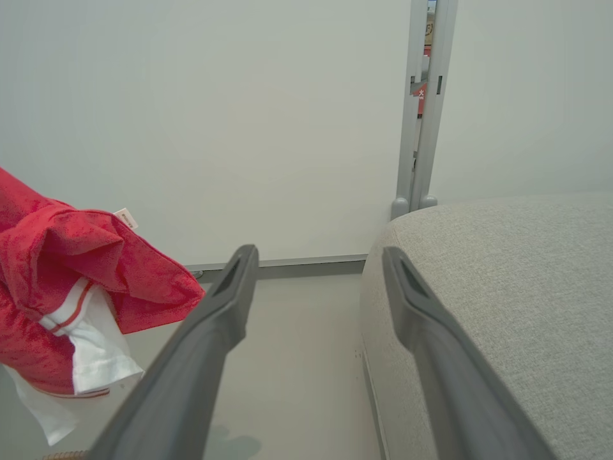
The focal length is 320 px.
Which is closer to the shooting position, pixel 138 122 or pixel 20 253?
pixel 20 253

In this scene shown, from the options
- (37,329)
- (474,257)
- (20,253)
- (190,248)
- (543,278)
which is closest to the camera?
(20,253)

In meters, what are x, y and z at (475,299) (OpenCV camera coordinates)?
(0.165, 0.068, 0.304)

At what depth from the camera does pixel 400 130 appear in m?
0.68

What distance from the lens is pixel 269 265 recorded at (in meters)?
0.84

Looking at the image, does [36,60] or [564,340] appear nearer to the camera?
[564,340]

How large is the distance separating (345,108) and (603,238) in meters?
0.48

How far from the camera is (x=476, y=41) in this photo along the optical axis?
592 mm

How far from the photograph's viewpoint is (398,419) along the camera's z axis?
33.3 centimetres

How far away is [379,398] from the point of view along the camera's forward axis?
41.6 centimetres

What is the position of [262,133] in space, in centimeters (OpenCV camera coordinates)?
(-9.4, -20.8, 67.1)

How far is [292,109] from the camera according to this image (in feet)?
2.13

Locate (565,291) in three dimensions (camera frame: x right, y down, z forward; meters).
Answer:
(0.240, 0.057, 0.283)

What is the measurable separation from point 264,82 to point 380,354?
0.54 m

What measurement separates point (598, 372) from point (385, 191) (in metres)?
0.56

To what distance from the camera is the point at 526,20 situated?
57.2 cm

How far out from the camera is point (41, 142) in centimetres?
66.6

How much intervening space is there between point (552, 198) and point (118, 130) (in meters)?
0.80

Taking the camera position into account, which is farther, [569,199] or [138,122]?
[138,122]

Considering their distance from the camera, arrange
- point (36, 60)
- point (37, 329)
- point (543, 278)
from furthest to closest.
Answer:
point (36, 60)
point (543, 278)
point (37, 329)

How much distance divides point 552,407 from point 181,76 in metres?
0.72

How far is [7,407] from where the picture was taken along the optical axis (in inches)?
23.57

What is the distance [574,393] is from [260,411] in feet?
1.64
